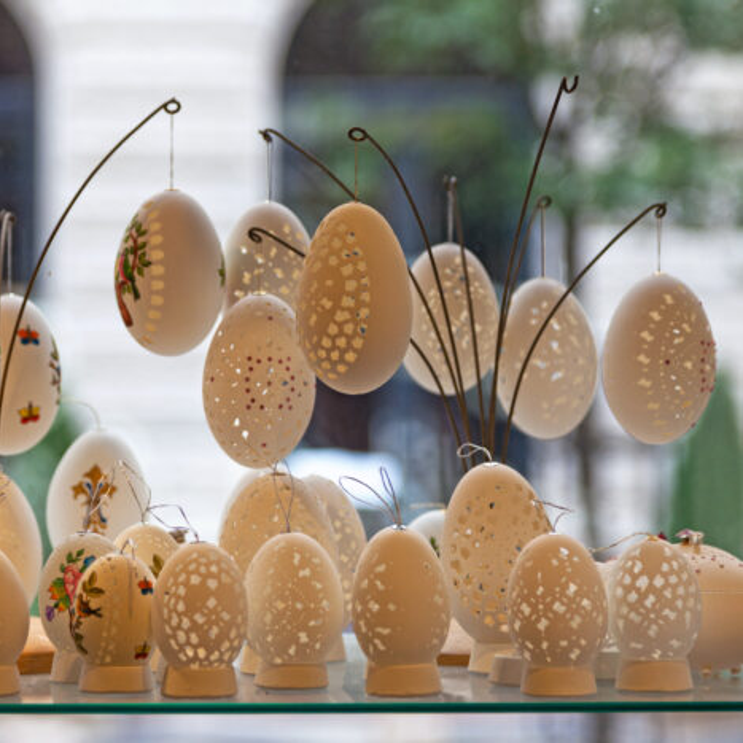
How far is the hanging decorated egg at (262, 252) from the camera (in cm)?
127.4
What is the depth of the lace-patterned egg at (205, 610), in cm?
113.7
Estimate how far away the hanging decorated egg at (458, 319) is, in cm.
130.9
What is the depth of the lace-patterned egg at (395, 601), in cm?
114.1
